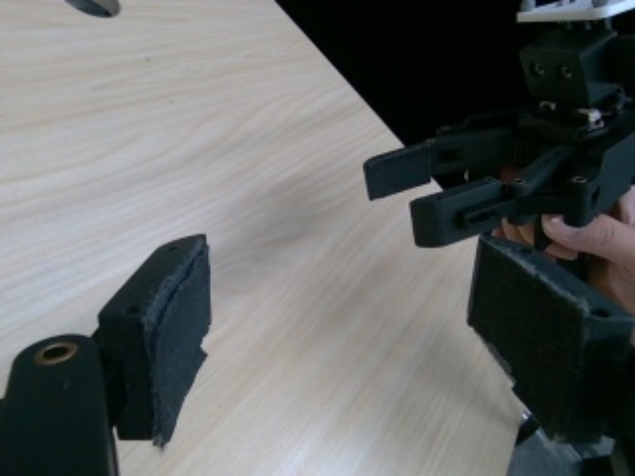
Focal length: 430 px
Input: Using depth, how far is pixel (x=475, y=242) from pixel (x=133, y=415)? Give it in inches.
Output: 19
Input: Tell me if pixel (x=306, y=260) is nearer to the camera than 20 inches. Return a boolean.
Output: True
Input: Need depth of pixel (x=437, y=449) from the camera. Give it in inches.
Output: 12
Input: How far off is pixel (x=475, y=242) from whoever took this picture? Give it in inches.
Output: 20
